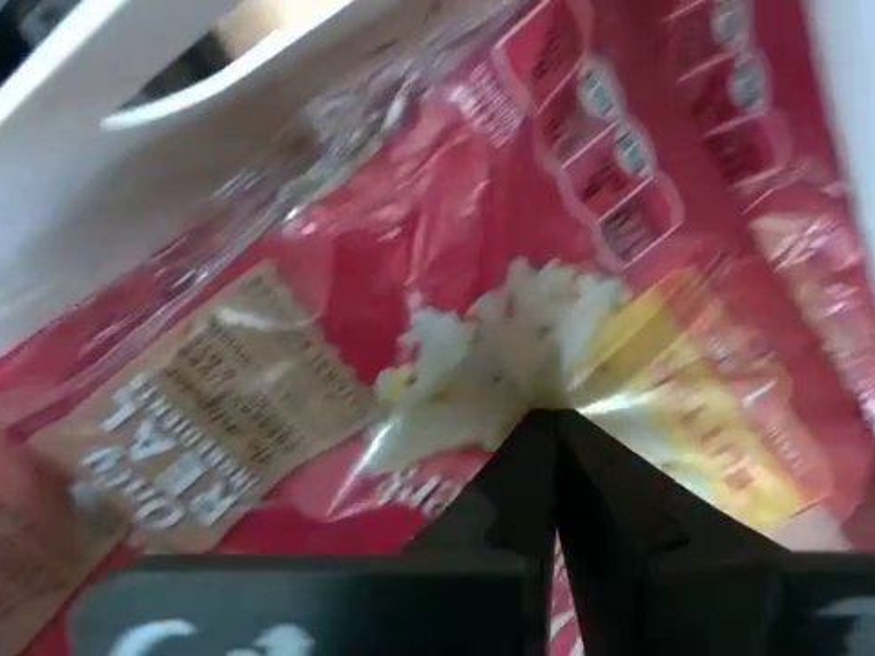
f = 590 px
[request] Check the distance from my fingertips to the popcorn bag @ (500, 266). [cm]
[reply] 3.3
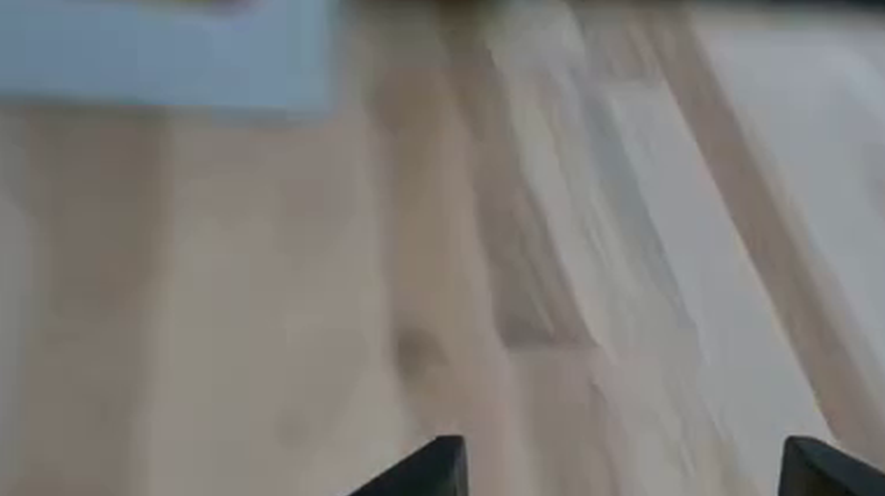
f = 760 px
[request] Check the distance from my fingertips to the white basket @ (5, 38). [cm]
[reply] 35.6
